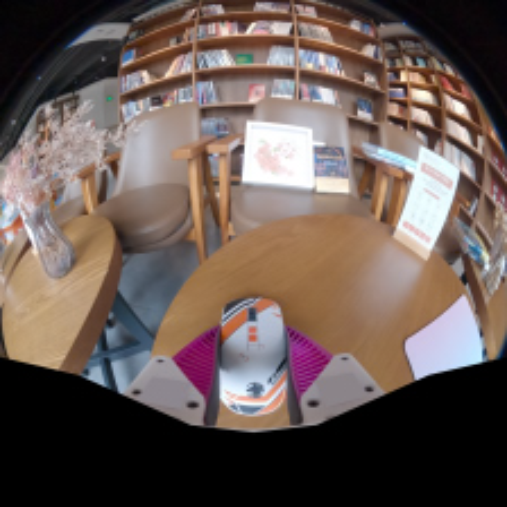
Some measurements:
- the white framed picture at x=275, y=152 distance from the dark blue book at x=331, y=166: 24.1 centimeters
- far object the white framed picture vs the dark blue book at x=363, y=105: the dark blue book
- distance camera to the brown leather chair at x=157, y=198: 69.6 centimeters
